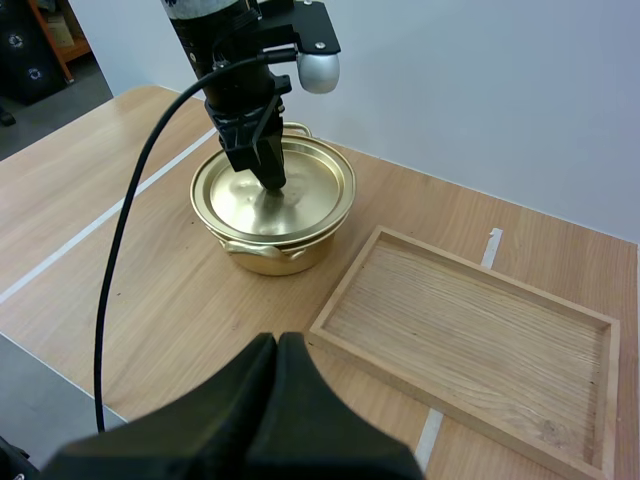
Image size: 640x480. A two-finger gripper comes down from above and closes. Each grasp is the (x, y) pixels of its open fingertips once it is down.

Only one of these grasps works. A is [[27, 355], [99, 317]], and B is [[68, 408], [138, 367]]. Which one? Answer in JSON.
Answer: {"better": "B", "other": "misses"}

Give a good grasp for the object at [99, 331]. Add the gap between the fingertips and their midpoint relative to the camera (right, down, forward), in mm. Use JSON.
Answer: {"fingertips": [[84, 373], [114, 372]], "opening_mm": 26, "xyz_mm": [-195, 113, 336]}

